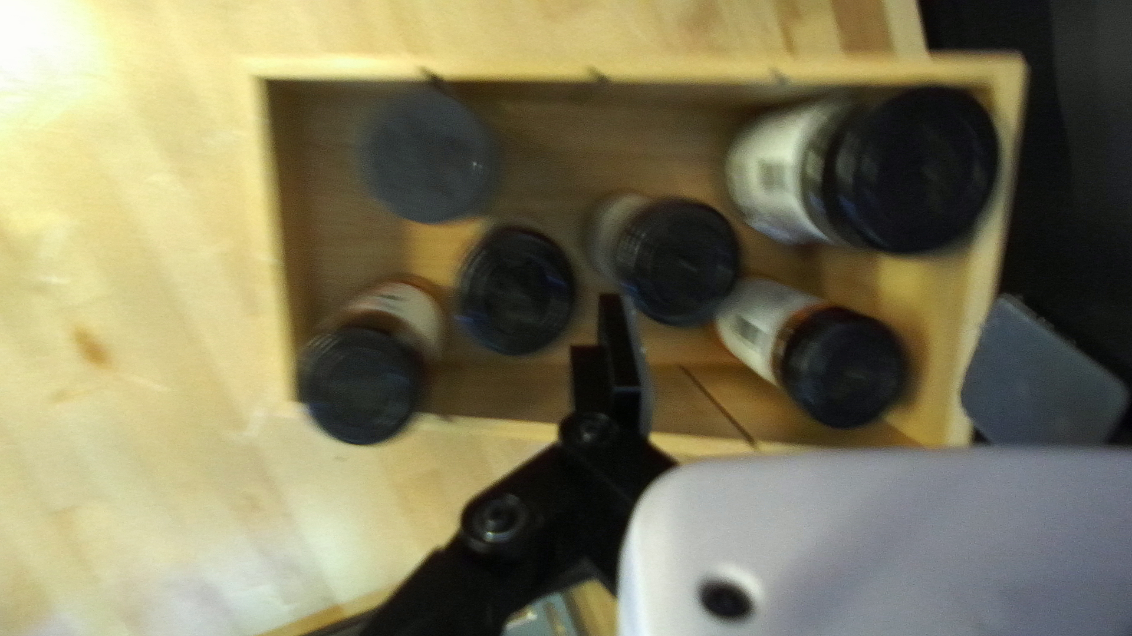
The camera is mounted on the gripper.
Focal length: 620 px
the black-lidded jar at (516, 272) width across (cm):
4.0
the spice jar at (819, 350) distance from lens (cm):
23.2
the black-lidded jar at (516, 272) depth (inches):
8.3
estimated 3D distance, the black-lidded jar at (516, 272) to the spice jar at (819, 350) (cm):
11.8
